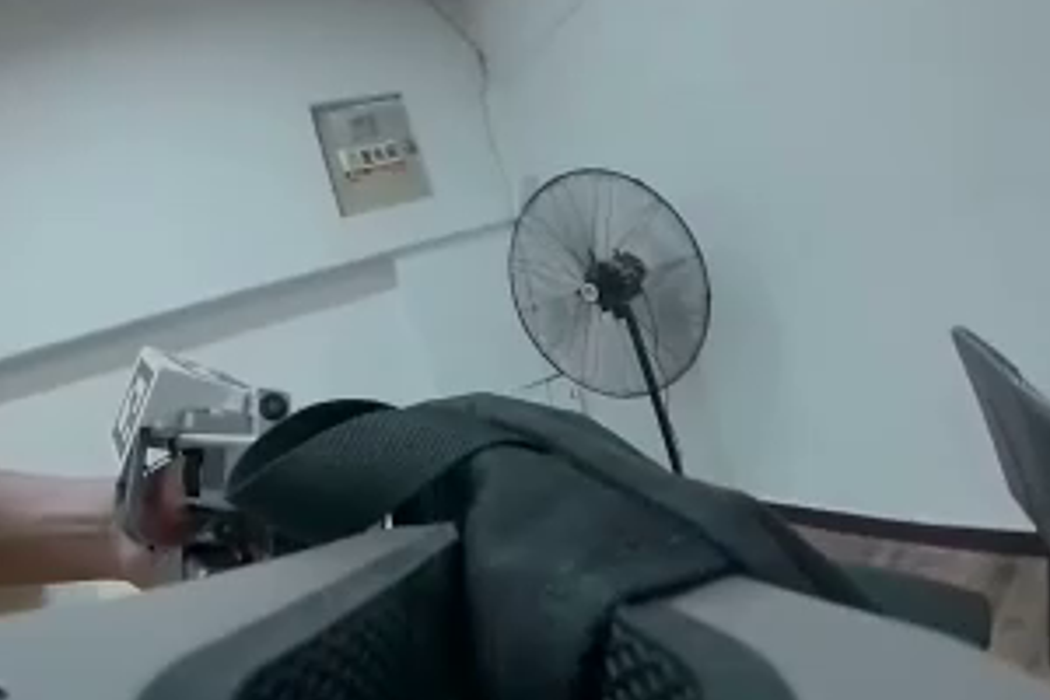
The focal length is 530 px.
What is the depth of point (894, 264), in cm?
121.7
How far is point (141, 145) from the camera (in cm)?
198.9
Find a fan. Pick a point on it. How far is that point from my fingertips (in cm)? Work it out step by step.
Where the fingertips would meet: pixel (454, 523), depth ≈ 10.7 cm
Fan: pixel (603, 264), depth ≈ 173.2 cm
Ahead = object depth - fingertip depth = 173.2 - 10.7 = 162.5 cm
Right of the fingertips ≈ 39.3 cm
Down from the fingertips ≈ -8.6 cm
Total distance = √(ahead² + right² + down²) = √(162.5² + 39.3² + (-8.6)²) = 167.4 cm
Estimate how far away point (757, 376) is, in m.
1.719
